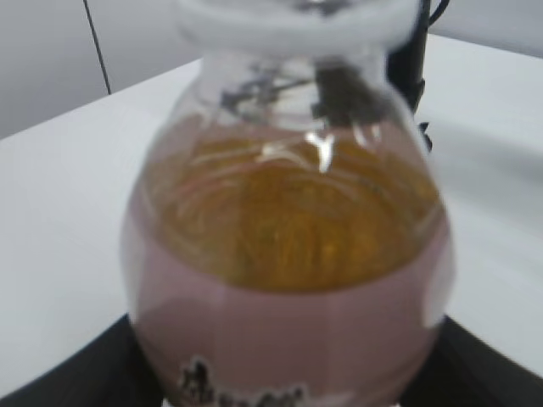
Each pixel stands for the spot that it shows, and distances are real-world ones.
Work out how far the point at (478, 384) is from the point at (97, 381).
2.6 in.

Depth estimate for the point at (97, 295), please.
10.1 in.

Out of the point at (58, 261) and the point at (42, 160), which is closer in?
The point at (58, 261).

